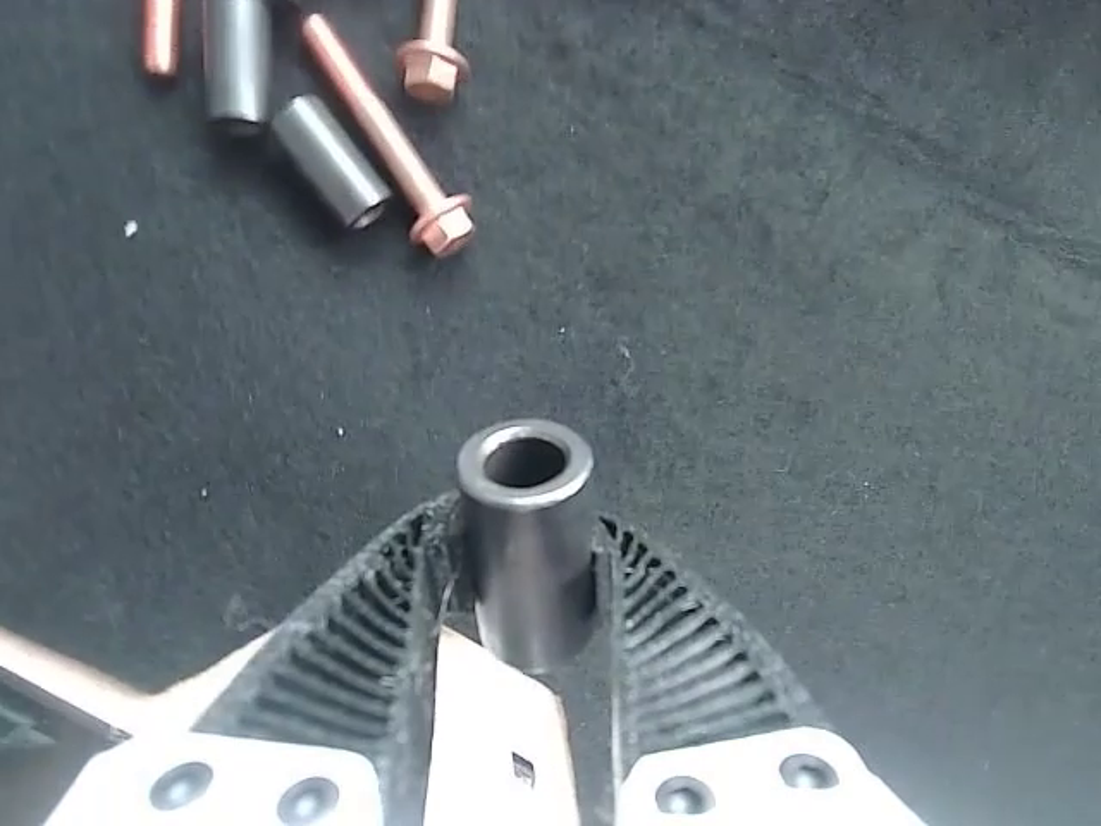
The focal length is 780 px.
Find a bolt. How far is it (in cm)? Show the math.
Pixel: (387, 145)
Edge pixels: (338, 35), (456, 251)
Apparent span = √((456 - 338)² + (251 - 35)²) = 246 px
Actual span ≈ 7.2 cm
Distance from the camera = focal length × actual span / apparent span = 780 × 7.2 / 246 = 22.8 cm
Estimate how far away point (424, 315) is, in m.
0.23
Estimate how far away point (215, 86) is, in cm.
22.3
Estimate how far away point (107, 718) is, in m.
0.22
